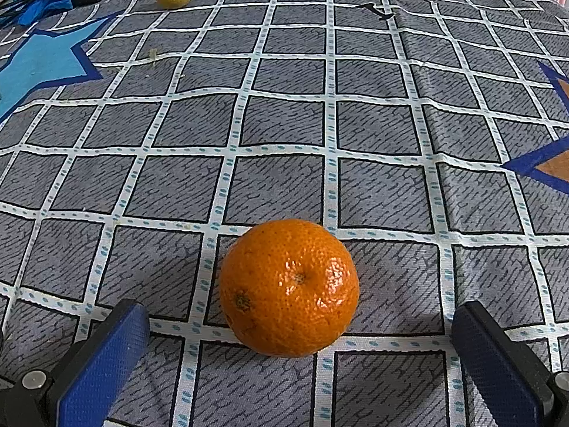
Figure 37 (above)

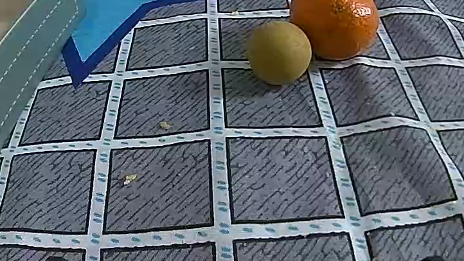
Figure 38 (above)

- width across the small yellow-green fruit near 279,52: 0.025 m
